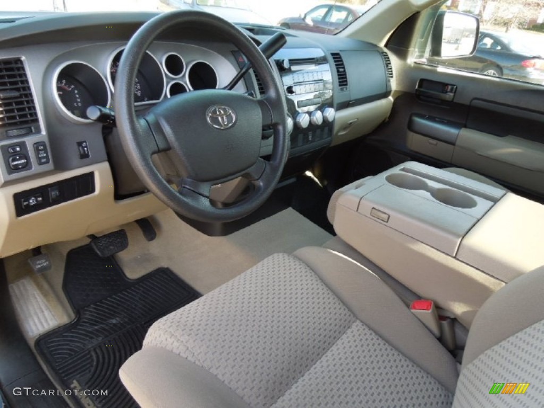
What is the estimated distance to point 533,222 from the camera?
4.17 ft

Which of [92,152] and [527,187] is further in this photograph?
[527,187]

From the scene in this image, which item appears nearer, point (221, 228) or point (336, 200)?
point (336, 200)

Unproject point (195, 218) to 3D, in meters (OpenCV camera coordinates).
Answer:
(-0.20, 0.04, 1.13)

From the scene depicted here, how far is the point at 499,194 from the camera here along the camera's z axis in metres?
1.46

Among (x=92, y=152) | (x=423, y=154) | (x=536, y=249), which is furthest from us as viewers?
(x=423, y=154)

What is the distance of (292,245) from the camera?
92.5 inches

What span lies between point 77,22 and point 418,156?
6.24 feet

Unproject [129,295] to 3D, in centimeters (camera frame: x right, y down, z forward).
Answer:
(-61, 39, 190)

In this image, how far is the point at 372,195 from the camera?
55.2 inches

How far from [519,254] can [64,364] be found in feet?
4.92

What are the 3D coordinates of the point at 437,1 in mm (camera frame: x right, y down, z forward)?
(817, -1000, 2182)

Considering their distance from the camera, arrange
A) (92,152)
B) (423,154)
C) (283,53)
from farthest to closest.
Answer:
(423,154) → (283,53) → (92,152)

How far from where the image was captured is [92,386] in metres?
1.51

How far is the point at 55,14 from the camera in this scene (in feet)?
4.20

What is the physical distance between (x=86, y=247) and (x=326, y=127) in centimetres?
128

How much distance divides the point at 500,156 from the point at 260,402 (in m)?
1.83

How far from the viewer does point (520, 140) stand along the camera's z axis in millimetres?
2113

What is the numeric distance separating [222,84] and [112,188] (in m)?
0.57

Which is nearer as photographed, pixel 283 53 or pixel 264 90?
pixel 264 90

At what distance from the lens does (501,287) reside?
1.03 metres

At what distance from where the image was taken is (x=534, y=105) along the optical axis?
6.70ft

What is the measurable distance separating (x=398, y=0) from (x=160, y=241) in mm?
1718
